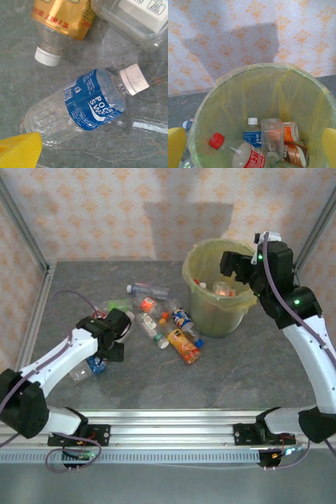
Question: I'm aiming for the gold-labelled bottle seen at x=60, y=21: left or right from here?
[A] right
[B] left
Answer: [B]

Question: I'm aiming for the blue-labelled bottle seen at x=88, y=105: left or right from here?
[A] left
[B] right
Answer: [A]

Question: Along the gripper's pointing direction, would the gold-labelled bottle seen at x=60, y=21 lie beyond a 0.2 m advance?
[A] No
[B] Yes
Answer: [A]

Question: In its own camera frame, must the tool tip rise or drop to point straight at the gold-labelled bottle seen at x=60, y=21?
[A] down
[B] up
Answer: [B]

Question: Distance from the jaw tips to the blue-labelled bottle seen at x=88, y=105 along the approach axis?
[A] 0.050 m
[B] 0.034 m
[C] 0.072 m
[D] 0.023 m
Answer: [A]

